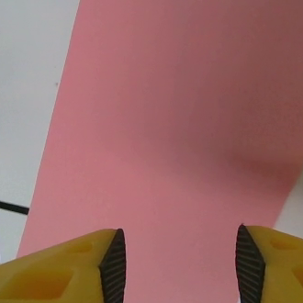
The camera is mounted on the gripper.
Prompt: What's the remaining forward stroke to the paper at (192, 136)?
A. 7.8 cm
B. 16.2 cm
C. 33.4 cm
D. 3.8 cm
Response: D

